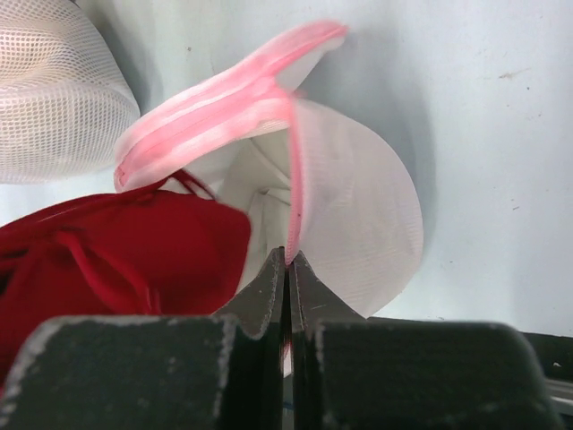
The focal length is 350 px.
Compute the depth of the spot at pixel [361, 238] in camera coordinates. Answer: 0.190m.
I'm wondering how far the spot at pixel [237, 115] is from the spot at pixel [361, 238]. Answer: 0.091m.
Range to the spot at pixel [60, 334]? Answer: 0.033m.
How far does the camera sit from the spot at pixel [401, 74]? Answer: 0.238m.
